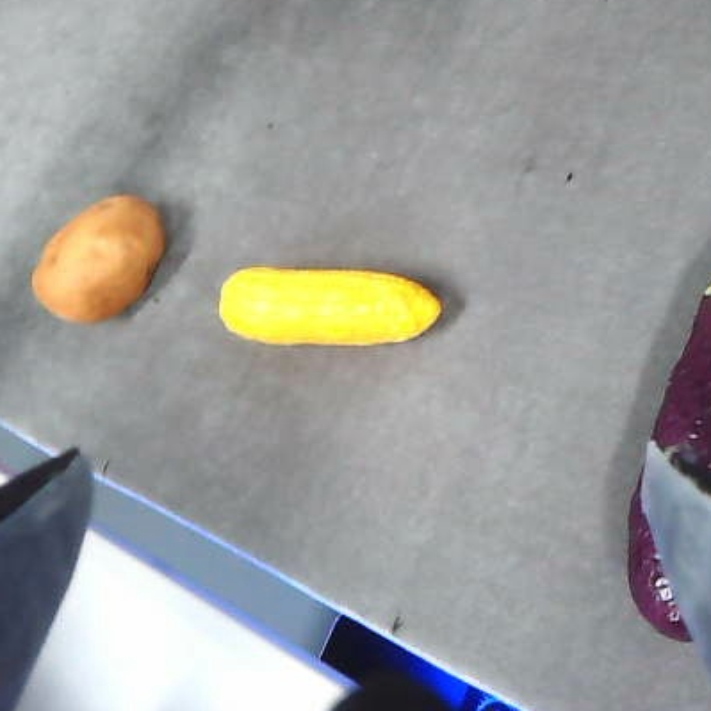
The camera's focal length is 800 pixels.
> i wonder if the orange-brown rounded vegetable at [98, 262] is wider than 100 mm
No
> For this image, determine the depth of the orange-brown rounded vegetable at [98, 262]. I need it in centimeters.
50.3 cm
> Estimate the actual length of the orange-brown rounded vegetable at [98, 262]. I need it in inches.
3.6 in
